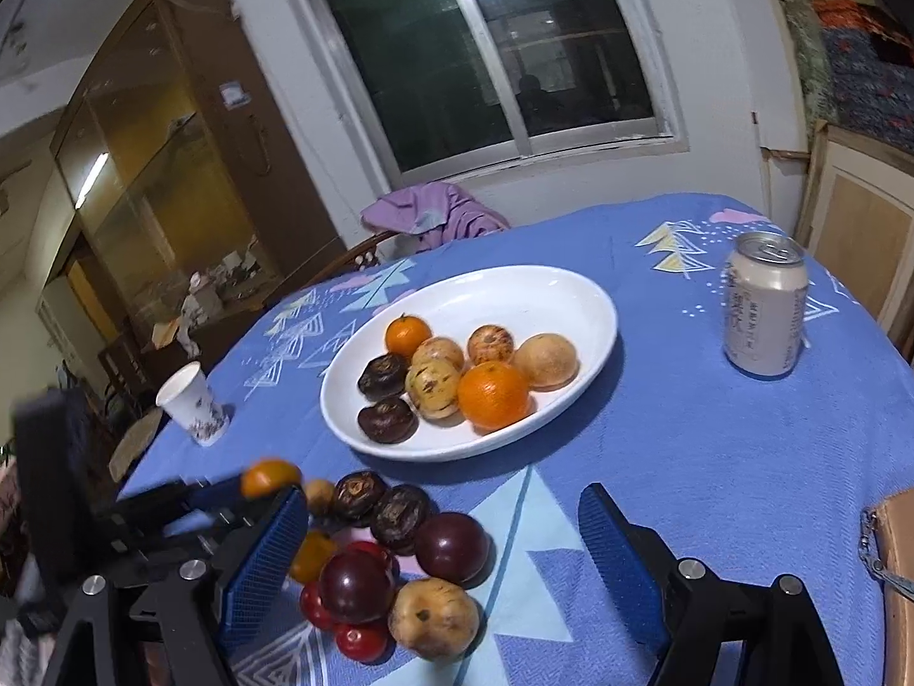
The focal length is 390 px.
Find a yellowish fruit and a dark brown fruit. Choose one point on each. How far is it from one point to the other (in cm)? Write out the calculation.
Yellowish fruit: at (437, 348), depth ≈ 30.8 cm
Dark brown fruit: at (405, 506), depth ≈ 22.5 cm
Offset in the image plane ≈ 10.2 cm
Depth offset = 30.8 - 22.5 = 8.3 cm
Total distance = √(offset in the image plane² + depth offset²) = √(10.2² + 8.3²) = 13.2 cm
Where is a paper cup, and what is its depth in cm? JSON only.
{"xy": [187, 400], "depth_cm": 38.0}
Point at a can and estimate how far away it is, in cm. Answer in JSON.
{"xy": [767, 277], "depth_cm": 17.2}
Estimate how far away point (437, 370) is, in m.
0.269
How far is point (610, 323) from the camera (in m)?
0.267
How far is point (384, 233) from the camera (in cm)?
118.8
